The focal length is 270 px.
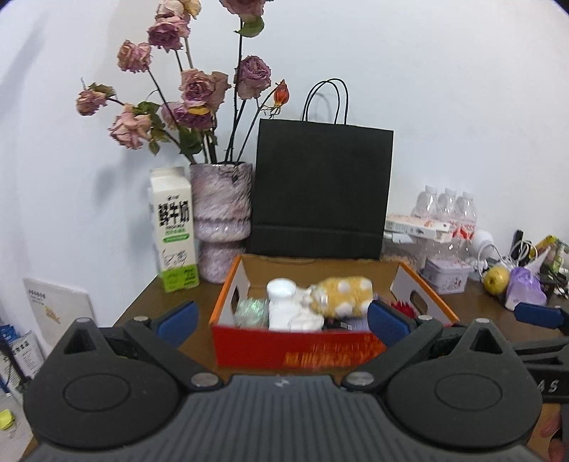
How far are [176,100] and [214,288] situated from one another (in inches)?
17.20

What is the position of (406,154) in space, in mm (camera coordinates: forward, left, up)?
(560, -292, 197)

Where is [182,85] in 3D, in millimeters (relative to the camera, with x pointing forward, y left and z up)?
(330, 150, 227)

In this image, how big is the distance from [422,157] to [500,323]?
1.385 ft

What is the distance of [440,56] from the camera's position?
1.554 ft

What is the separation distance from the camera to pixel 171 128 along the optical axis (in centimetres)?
47.3

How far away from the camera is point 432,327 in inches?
3.30

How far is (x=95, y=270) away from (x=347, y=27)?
955 mm

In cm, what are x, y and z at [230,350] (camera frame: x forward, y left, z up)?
(29.5, 6.4, -13.7)

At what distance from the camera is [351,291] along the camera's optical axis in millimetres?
343

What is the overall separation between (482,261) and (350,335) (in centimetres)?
55.7

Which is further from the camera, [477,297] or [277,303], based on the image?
[477,297]

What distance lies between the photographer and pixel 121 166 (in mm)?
570

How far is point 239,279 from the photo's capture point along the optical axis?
45.1 cm

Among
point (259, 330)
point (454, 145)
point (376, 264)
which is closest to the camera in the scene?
point (259, 330)

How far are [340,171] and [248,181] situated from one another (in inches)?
6.84

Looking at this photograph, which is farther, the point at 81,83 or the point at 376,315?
the point at 81,83

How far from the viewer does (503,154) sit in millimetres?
542

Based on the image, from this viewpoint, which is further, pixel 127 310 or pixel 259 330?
pixel 127 310

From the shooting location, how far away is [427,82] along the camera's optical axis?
50.2 cm

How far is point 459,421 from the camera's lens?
3.7 cm

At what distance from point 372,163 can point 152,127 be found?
39.6cm

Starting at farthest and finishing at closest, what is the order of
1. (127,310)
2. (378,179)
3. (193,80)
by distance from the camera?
(378,179) → (127,310) → (193,80)
